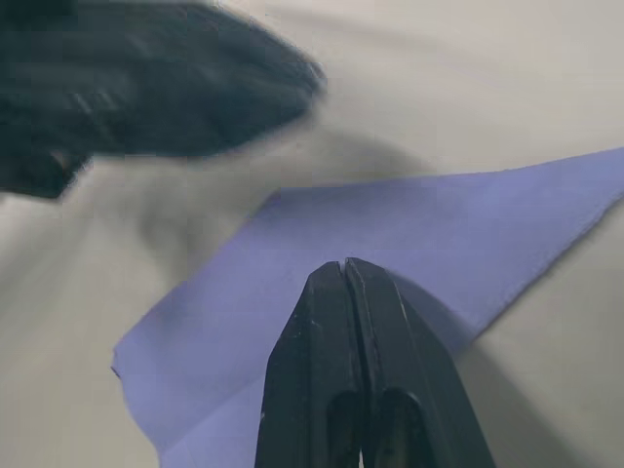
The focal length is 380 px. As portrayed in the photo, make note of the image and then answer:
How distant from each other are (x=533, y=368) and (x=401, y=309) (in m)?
0.032

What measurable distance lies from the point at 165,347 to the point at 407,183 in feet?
0.300

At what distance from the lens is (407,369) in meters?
0.062

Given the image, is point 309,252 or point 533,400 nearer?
point 533,400

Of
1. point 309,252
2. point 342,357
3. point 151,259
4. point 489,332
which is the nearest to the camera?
point 342,357

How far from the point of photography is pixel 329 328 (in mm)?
65

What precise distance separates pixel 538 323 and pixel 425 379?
0.035m

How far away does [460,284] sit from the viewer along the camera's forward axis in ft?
0.288

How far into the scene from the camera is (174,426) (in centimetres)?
10.6

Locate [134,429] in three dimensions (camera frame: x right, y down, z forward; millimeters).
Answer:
(-54, 60, 114)

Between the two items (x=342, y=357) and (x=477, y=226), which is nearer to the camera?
(x=342, y=357)

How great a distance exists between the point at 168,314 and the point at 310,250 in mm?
58

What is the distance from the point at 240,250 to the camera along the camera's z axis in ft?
0.422

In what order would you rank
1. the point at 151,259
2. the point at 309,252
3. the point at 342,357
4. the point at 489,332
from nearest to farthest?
the point at 342,357 < the point at 489,332 < the point at 309,252 < the point at 151,259

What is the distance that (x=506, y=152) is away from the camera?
0.321ft

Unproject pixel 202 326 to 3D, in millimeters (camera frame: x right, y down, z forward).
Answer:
(-34, 30, 119)

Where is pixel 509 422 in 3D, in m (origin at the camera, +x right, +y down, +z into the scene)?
(0.039, 0.038, 0.075)

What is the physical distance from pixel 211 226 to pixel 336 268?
7.2 centimetres

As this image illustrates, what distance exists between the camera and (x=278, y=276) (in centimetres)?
11.5

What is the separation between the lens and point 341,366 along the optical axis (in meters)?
0.060

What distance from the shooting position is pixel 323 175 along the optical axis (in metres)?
0.122

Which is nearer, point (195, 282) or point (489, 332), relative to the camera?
point (489, 332)

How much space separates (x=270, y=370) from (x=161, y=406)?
0.232 feet
